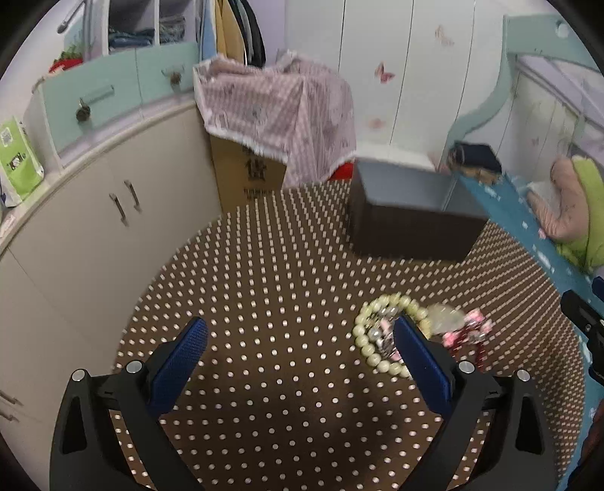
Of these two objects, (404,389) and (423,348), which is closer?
(423,348)

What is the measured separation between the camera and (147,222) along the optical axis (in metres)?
0.68

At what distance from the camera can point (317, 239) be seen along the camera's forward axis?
0.846ft

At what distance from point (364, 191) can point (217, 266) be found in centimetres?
16.1

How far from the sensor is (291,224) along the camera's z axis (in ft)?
0.89

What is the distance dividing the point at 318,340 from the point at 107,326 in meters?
0.73

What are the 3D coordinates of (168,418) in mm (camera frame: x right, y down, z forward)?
(-101, 125, 120)

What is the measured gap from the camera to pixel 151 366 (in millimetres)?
66

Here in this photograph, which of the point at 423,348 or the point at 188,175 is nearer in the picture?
the point at 423,348

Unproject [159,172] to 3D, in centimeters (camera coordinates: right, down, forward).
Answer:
(-50.3, -28.1, 67.4)

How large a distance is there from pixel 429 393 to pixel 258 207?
0.28 meters

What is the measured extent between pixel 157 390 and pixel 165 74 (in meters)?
1.03

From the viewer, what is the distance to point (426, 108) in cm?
112.7

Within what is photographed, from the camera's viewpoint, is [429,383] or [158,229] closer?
[429,383]

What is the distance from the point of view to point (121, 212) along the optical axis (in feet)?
1.77

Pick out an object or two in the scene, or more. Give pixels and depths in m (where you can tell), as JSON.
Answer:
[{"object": "pale green bead bracelet", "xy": [364, 340]}, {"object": "closed dark box", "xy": [412, 219], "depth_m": 0.195}, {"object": "pink checked cloth", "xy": [279, 110], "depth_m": 0.685}, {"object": "brown dotted table", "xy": [283, 264], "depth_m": 0.230}]

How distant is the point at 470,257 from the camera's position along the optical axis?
24.2 cm

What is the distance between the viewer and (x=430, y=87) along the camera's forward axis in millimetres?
1011
